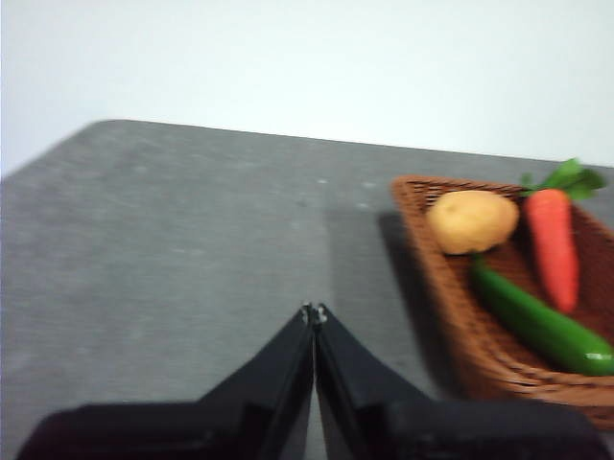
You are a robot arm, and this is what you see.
**Question:** Depth to the potato at (473, 220), please.
**Answer:** approximately 39.9 cm

**Question:** Looking at this photo, what's the depth of the pepper at (536, 320)?
**Answer:** approximately 31.2 cm

**Question:** What's the camera depth reading for the brown wicker basket at (451, 287)?
**Answer:** approximately 28.8 cm

**Question:** What depth does the camera see the spot at (190, 292) at?
**Answer:** approximately 35.0 cm

**Question:** How far does the camera sit from the spot at (164, 270)?
**Answer:** approximately 37.2 cm

**Question:** How do the spot at (531, 311) and the carrot at (556, 246) compare, which is closer to the camera?
**Answer:** the spot at (531, 311)

